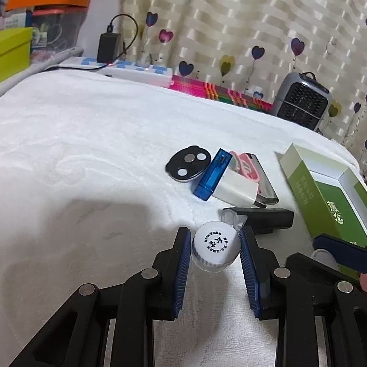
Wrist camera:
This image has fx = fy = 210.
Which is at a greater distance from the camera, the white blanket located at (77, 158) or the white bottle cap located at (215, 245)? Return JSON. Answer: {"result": "white blanket"}
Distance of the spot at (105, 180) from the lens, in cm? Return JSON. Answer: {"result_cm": 18.3}
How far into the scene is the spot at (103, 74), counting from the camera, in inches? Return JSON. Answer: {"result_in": 14.4}
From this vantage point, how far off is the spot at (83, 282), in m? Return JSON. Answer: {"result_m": 0.119}
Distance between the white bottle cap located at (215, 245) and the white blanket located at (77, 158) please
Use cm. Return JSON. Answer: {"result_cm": 16.0}
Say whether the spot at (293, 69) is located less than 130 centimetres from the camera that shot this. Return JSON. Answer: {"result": true}
